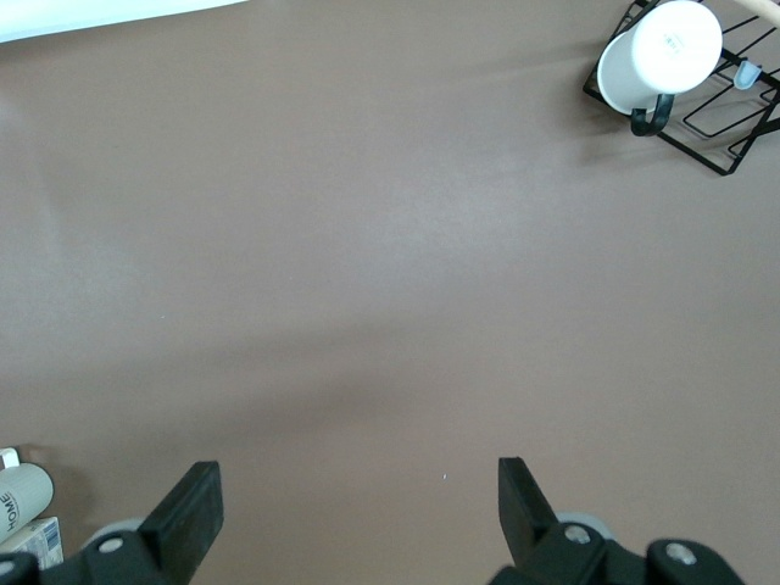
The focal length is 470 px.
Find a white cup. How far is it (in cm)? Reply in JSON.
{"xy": [670, 51], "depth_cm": 45.5}
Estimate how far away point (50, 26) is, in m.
0.596
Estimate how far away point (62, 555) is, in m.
0.653
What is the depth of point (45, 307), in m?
0.628
